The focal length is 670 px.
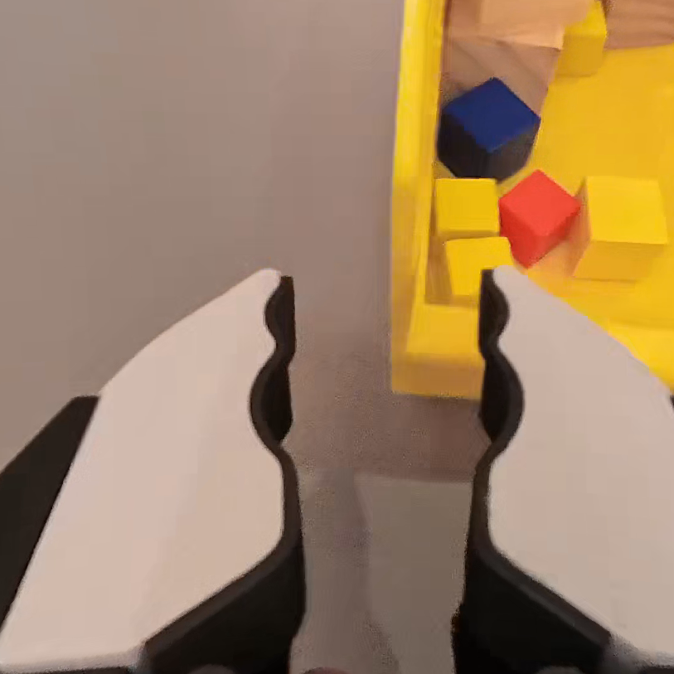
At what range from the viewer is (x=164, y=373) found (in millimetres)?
100

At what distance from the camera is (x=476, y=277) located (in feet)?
0.658

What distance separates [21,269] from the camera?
0.229m

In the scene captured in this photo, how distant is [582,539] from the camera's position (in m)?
0.071

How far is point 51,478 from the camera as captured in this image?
8.3cm
